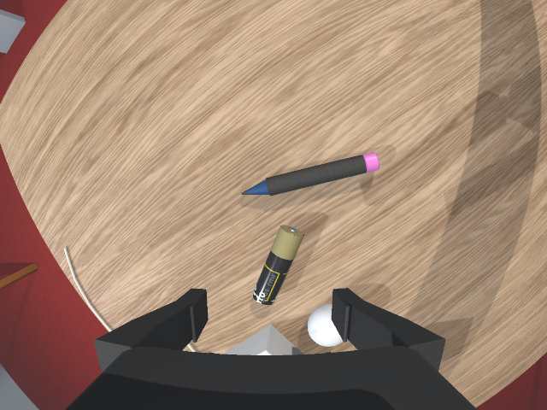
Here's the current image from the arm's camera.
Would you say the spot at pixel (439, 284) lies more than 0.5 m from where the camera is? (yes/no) No
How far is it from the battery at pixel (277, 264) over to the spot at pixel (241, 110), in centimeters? 13.0 cm
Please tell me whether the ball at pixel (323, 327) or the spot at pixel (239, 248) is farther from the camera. The spot at pixel (239, 248)
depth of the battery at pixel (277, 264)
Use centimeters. 21.8 cm
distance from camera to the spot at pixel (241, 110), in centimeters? 21.7 cm
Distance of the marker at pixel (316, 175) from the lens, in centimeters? 20.6 cm
